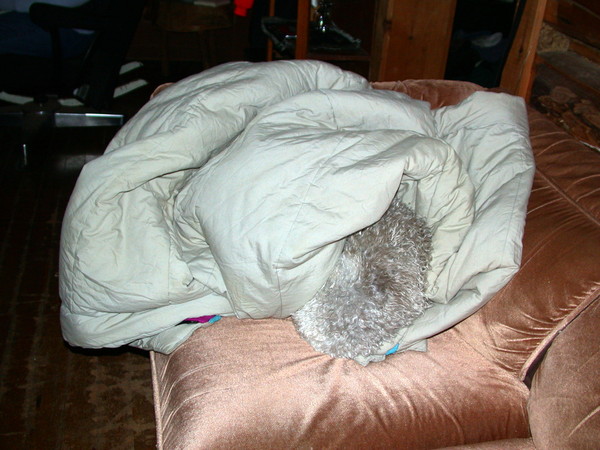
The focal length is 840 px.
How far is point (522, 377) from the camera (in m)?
1.763
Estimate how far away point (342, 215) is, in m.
1.609
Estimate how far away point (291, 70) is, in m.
1.949
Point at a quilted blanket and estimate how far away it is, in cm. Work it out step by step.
Pixel: (284, 201)
Endpoints: (64, 241), (532, 161)
Size in the image = sqrt((532 - 64)**2 + (241 - 161)**2) = 475 px
Actual size ~ 98.0 cm
Distance from the camera = focal length * actual size / size in the image = 840 * 98.0 / 475 = 173.3 cm
